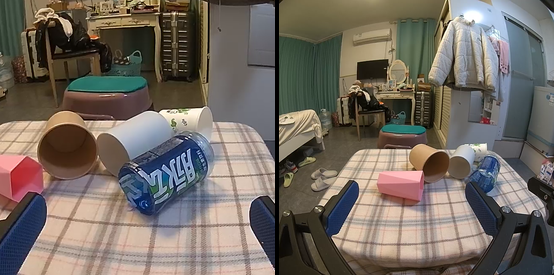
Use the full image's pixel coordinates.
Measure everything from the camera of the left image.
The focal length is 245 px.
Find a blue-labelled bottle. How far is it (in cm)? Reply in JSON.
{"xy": [167, 174], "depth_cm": 25.9}
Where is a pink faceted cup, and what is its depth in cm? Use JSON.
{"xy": [11, 175], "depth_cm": 26.2}
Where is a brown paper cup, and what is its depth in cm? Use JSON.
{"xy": [67, 145], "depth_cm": 39.9}
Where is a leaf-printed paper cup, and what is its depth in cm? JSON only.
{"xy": [191, 118], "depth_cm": 37.5}
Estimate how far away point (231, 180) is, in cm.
32.5
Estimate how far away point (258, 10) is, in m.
1.172
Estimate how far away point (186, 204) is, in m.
0.289
